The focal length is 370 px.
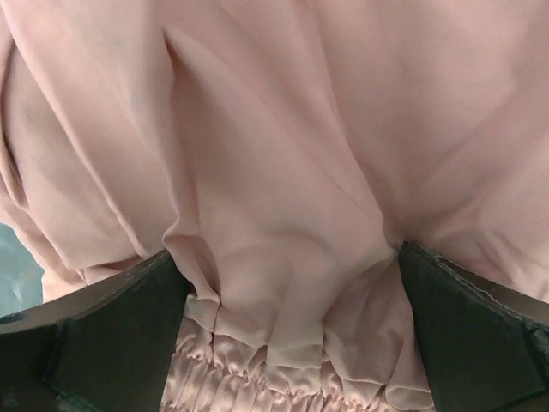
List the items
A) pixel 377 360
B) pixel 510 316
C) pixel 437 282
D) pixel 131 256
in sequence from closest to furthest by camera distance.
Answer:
pixel 510 316
pixel 437 282
pixel 377 360
pixel 131 256

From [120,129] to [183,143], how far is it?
0.024 metres

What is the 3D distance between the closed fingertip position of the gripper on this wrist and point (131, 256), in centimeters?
6.6

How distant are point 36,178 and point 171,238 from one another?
62 millimetres

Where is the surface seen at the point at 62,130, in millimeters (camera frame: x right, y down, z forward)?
(-80, -29, 145)

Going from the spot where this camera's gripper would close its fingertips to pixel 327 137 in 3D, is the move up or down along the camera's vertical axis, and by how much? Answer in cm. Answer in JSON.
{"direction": "up", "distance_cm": 4.1}

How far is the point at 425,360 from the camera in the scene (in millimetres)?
119

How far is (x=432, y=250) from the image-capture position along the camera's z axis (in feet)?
0.426

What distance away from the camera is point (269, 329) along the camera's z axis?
0.141m

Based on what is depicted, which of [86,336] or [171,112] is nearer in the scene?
[86,336]

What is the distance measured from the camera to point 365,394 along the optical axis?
13.5 cm

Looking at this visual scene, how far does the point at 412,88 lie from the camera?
0.399ft

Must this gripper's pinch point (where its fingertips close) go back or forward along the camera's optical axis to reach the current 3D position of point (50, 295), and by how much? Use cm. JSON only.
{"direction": "forward", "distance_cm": 2.2}

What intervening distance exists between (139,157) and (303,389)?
0.108m

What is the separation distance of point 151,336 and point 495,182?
0.120 meters

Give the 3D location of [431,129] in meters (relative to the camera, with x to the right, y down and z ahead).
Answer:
(0.054, -0.026, 0.123)

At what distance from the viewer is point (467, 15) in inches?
4.36

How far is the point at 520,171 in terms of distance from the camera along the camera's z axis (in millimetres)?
116

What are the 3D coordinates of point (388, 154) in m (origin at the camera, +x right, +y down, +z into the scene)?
(0.041, -0.019, 0.130)

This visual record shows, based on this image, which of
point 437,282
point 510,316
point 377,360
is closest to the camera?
point 510,316

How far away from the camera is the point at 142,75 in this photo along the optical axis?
126mm

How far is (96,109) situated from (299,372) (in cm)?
12.3

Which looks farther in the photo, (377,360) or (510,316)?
(377,360)

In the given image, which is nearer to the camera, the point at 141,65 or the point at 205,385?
the point at 141,65

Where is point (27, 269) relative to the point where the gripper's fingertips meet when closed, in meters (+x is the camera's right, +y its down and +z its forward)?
(-0.123, 0.013, 0.031)

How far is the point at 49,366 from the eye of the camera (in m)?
0.067

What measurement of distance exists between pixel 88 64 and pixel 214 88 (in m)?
0.047
